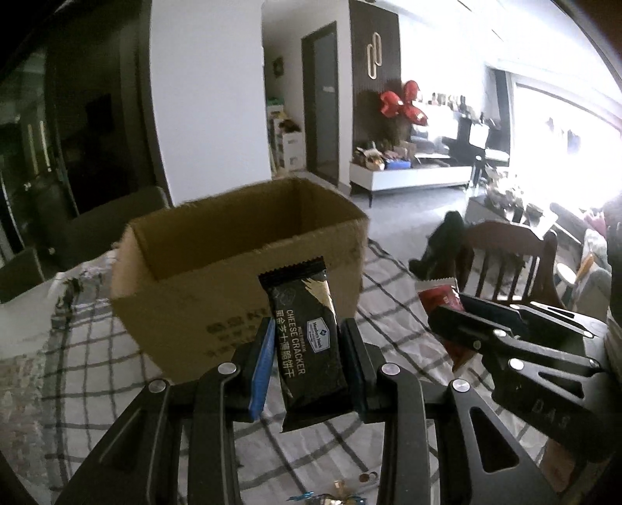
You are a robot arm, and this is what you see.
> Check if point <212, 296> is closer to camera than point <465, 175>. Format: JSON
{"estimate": true}
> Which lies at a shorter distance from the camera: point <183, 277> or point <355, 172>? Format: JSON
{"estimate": "point <183, 277>"}
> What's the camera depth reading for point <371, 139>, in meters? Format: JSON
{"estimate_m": 2.26}
